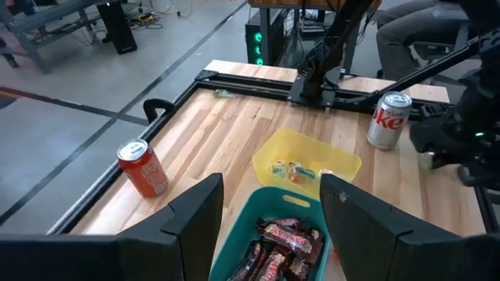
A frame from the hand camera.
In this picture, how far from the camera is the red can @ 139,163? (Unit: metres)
0.461 m

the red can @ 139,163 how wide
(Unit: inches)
2.5 in

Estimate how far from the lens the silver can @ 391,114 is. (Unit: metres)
0.512 m

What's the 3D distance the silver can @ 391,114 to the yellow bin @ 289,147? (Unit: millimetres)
220 mm

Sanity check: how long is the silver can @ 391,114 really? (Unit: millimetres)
129 mm

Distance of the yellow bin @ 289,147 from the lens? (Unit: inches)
22.6 in

